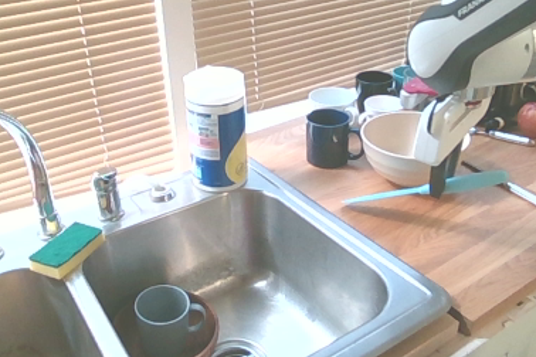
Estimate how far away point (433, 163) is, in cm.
74.0
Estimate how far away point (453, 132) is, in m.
0.76
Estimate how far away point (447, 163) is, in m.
0.81
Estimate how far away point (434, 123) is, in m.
0.72
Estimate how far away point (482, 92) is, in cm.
74.2
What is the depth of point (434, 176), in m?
0.83
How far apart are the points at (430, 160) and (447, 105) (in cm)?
7.6
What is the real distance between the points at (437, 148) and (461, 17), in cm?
21.0
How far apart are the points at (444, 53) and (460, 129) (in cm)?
21.7
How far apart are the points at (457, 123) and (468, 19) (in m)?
0.24
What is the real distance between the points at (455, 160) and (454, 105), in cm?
13.2
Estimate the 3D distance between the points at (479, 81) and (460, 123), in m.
0.16
